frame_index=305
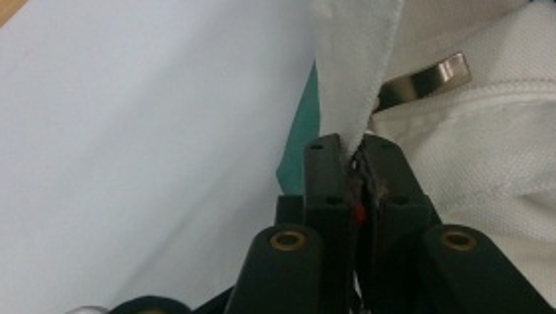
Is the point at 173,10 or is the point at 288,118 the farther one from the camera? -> the point at 173,10
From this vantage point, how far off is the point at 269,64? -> 17.6 centimeters
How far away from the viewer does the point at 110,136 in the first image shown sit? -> 18.8 centimeters
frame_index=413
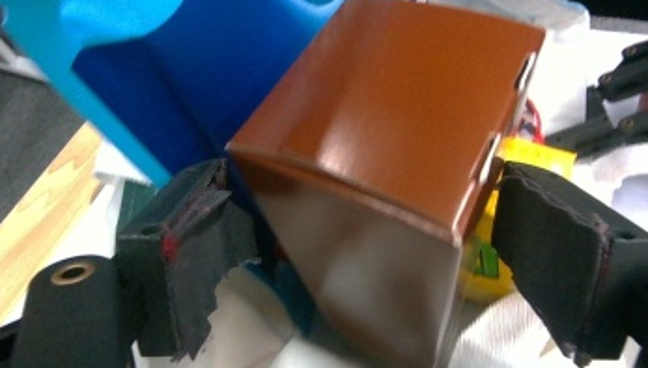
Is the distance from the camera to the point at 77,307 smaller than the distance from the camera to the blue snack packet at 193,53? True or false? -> true
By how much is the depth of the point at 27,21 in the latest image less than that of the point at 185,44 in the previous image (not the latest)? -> 12.9 centimeters
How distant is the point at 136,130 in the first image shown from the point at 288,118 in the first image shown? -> 6.6 centimeters
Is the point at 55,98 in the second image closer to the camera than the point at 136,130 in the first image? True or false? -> false
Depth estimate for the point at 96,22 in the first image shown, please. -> 20.7 centimeters
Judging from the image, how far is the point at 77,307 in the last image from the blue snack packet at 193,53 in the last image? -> 5.5 centimeters
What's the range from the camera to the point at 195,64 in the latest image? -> 8.9 centimeters
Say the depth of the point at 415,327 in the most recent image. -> 11.6 centimeters
